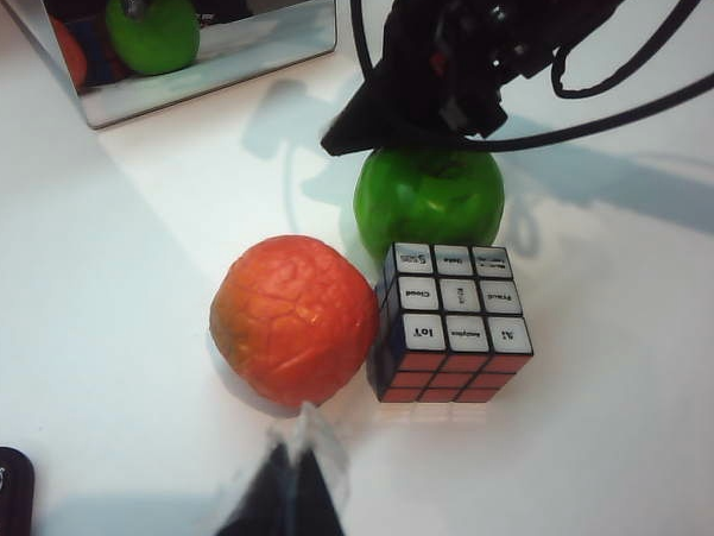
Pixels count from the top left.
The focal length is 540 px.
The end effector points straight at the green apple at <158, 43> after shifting 108 millimetres left and 30 millimetres up.
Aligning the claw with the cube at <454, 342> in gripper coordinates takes 54 millimetres right and 64 millimetres down.
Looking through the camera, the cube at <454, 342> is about 226 millimetres away.
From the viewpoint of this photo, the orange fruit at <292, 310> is 211 millimetres away.
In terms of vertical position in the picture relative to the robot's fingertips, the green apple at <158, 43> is further up.
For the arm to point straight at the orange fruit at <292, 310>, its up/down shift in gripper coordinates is 43 millimetres down.
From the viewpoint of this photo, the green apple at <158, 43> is 335 millimetres away.
